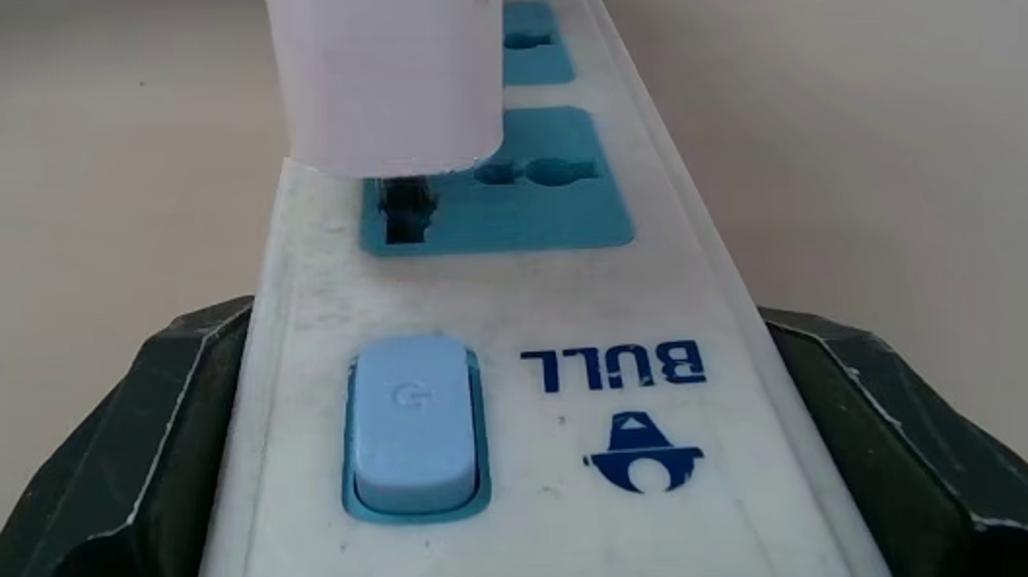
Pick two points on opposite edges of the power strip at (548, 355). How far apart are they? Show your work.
Real span ≈ 5.9 cm
Edges: (213, 524), (732, 263)
Apparent span = √((732 - 213)² + (524 - 263)²) = 581 px
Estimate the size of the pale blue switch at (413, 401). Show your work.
Real span ≈ 1.7 cm
Edges: (413, 337), (413, 513)
Apparent span = 513 - 337 = 176 px
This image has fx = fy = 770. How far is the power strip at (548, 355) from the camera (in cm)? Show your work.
Distance from the camera = focal length × real span / apparent span = 770 × 5.9 / 581 = 7.8 cm
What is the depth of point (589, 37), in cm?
13.1
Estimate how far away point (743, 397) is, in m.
0.070
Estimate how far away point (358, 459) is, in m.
0.065
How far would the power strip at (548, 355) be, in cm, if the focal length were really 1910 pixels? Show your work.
Distance from the camera = focal length × real span / apparent span = 1910 × 5.9 / 581 = 19.4 cm
